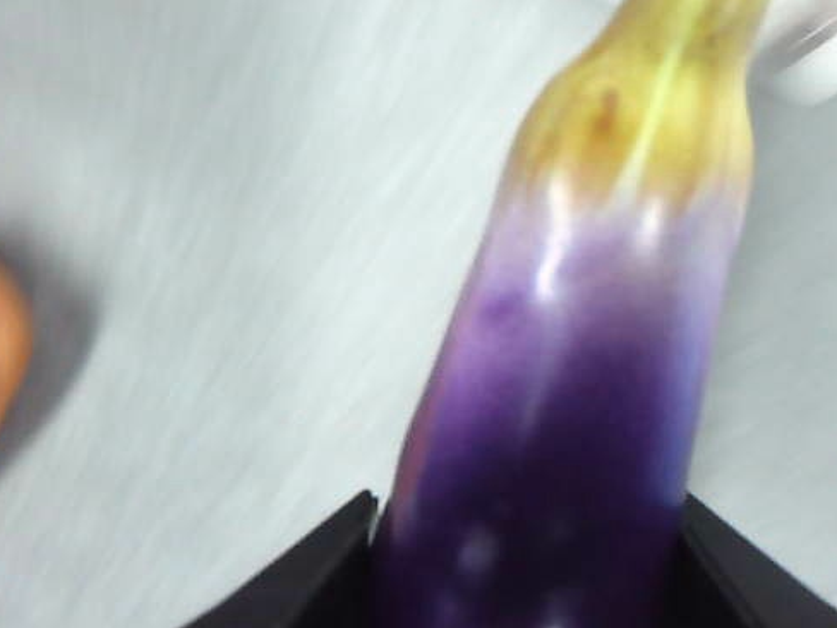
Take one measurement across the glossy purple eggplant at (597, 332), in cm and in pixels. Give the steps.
Actual size ≈ 3.3 cm
Edge pixels: (456, 308), (706, 351)
Apparent size = √((706 - 456)² + (351 - 308)²) = 254 px
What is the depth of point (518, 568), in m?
0.084
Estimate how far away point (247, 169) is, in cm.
25.9
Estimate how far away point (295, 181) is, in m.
0.262
